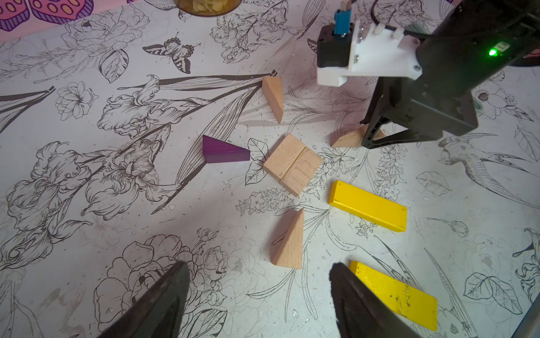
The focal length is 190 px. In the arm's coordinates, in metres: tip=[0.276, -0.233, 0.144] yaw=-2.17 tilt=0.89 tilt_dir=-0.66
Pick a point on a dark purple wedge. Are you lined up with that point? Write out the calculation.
Dark purple wedge: at (223, 150)
Spot straight below the gripper: (253, 264)
Offset right in the picture ≈ -0.038 m
Offset up in the picture ≈ 0.119 m
Picture right, in the arm's axes = (cos(yaw), sin(yaw)) = (cos(-2.17), sin(-2.17)) = (-0.564, -0.826)
Picture up, in the arm's axes = (-sin(yaw), cos(yaw)) = (0.826, -0.564)
Move = offset right × picture right + offset up × picture up = -0.038 × (-0.564, -0.826) + 0.119 × (0.826, -0.564) = (0.120, -0.036) m
Goal = tip + move = (0.276, -0.233) + (0.120, -0.036) = (0.396, -0.269) m
Length of the move = √(0.120² + (-0.036)²) = 0.125 m
Lined up (within 0.02 m)? 0.125 ≥ 0.02, so no
